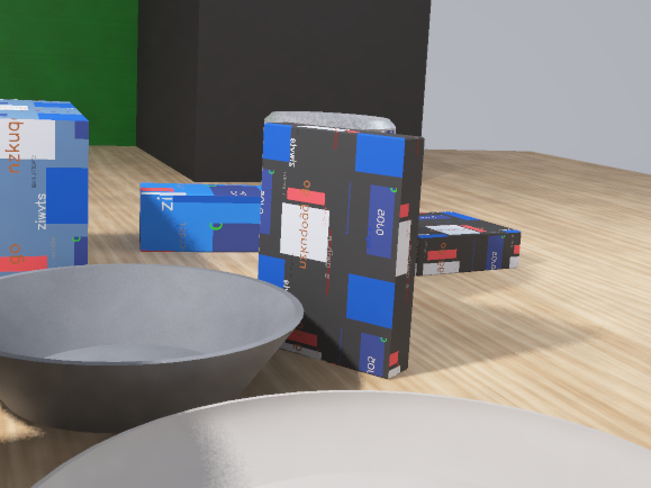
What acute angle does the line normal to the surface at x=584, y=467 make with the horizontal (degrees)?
55
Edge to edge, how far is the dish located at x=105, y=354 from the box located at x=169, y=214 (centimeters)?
18.2
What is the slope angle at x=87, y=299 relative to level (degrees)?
55
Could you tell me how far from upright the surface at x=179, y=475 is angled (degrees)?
61
